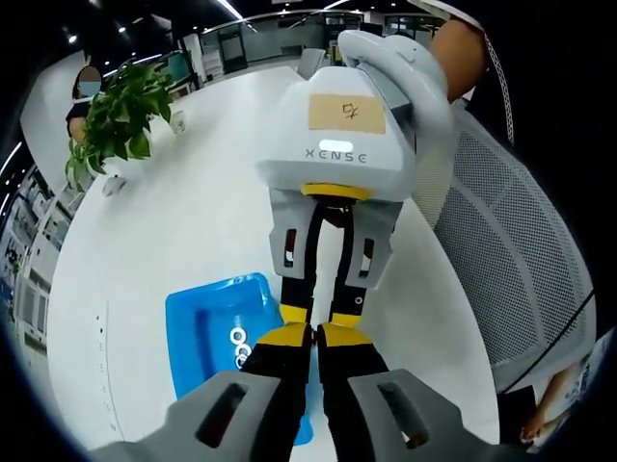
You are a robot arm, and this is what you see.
Input: Is pixel column 180, row 190 farther from the camera than pixel column 469, row 290?
Output: Yes.
Input: Quick sanity check: pixel column 416, row 197 more than 0.8 metres out from the camera?
Output: No.
Input: Estimate depth: pixel column 180, row 339. Give it in meters.
Output: 0.162 metres.
Input: What's the length of the vector from pixel column 416, row 197 to pixel column 180, row 190? Give it in meters.
Output: 0.470 metres.
Input: For pixel column 170, row 260 and pixel column 360, row 119, which is farther from the camera?
Output: Pixel column 170, row 260.
Input: What's the depth of pixel column 266, row 394 in this frame? Give it in meters.
Output: 0.046 metres.
